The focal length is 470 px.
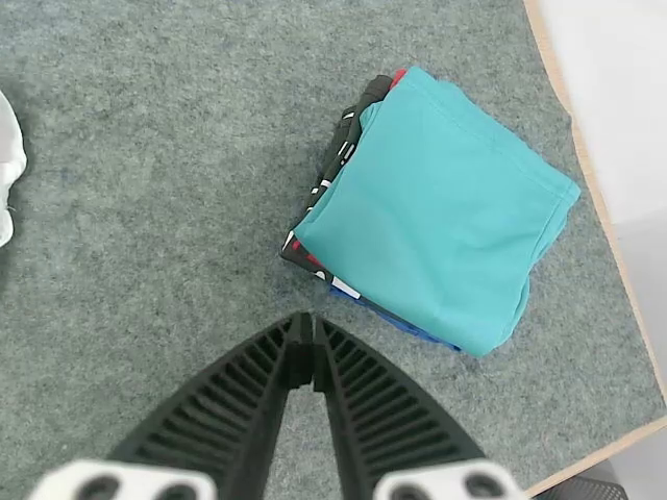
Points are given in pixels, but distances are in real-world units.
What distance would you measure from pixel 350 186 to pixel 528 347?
22.2 centimetres

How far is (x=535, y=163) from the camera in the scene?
34.0 cm

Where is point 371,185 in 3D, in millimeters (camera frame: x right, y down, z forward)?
(18, -41, 297)

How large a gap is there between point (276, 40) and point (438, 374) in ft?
0.954

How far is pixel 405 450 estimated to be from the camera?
0.085m

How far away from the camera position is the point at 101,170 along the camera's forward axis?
0.303 m

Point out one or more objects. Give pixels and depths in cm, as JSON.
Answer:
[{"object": "white shirt", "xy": [7, 167], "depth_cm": 28.2}]

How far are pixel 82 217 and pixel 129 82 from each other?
0.326 ft

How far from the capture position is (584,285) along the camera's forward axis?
1.440 ft

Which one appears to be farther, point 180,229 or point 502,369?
point 502,369

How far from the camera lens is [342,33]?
1.307 ft

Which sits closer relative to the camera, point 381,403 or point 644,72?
point 381,403

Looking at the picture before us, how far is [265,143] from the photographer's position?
0.349 metres

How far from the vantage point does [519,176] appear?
0.331 m

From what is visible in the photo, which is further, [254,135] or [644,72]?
[644,72]

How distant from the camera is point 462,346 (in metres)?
0.297

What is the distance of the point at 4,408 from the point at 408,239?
0.814ft

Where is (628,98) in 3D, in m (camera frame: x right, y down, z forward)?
(0.268, -0.143, 0.442)
